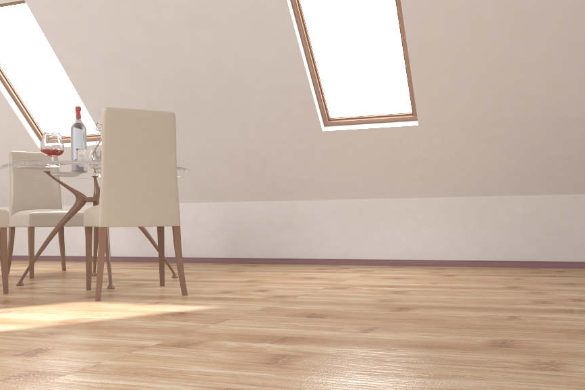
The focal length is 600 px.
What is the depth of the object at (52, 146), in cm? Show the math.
Edges: (53, 132), (53, 160)
True span: about 17.3 cm
Apparent span = 160 - 132 = 28 px
Distance from the camera = focal length * true span / apparent span = 600 * 17.3 / 28 = 370.7 cm
